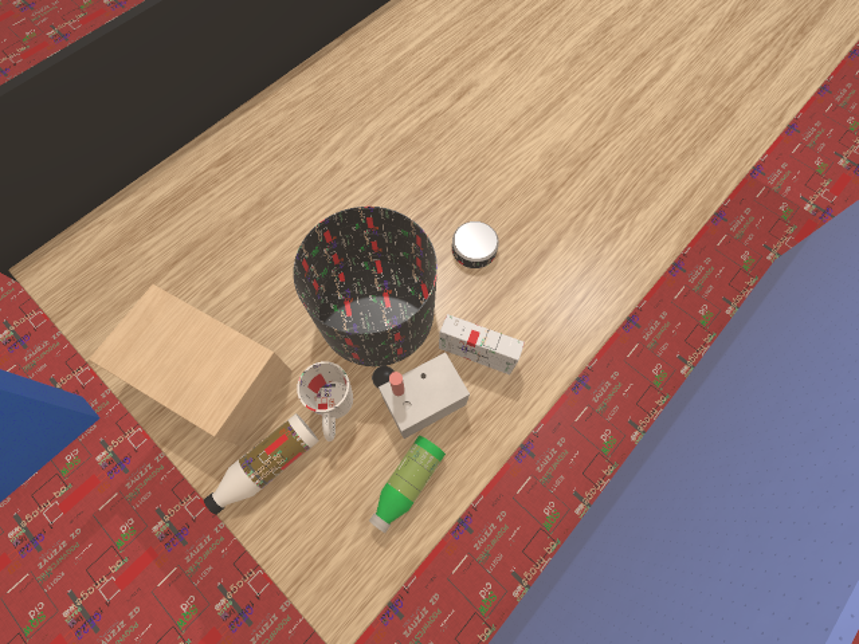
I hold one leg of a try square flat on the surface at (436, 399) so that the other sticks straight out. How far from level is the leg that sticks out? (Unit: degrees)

90°

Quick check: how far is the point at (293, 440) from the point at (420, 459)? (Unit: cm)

19.3 cm

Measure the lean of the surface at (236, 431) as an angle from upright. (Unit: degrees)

0°

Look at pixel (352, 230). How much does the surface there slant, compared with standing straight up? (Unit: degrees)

0°

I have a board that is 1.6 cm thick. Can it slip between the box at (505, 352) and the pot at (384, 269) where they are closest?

Yes

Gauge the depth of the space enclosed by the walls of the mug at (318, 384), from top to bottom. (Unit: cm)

8.7 cm

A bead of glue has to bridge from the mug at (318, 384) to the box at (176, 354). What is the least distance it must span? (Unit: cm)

5.1 cm

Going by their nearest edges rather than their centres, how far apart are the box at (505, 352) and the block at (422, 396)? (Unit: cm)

2.7 cm

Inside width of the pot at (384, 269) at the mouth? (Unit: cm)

20.7 cm

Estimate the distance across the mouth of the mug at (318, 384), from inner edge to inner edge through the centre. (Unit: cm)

7.1 cm

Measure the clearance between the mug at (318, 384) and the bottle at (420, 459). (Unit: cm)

10.3 cm

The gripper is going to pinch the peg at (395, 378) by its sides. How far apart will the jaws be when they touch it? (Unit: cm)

1.9 cm

